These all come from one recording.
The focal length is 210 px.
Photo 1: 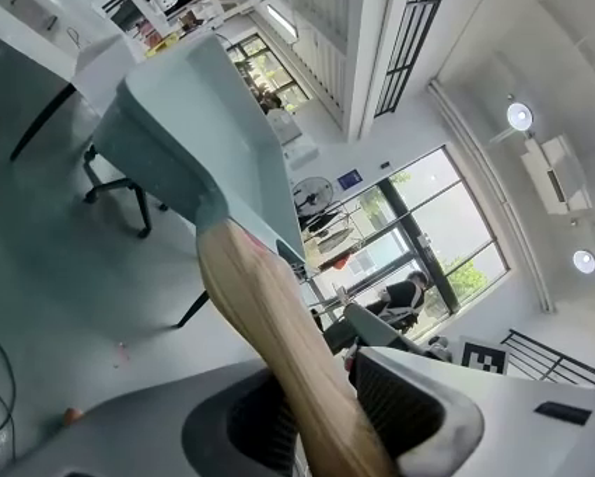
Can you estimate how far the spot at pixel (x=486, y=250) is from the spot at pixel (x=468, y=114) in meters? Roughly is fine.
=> They're about 3.2 metres apart.
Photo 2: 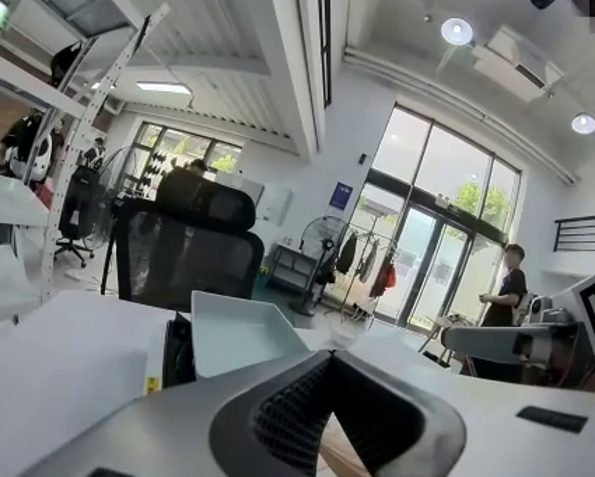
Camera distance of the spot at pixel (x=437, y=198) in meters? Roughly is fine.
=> 3.5 metres or so.
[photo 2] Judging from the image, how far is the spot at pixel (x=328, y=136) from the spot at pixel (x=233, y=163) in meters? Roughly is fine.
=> approx 1.9 metres
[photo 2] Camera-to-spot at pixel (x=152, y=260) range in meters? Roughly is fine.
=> 0.6 metres, roughly.
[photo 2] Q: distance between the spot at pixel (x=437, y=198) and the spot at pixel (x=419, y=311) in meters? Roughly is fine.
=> It comes to 2.3 metres.
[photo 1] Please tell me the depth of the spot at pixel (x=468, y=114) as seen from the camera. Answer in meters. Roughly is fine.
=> It's 3.3 metres away.
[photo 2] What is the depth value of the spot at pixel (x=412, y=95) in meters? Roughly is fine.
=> Roughly 3.4 metres from the viewpoint.
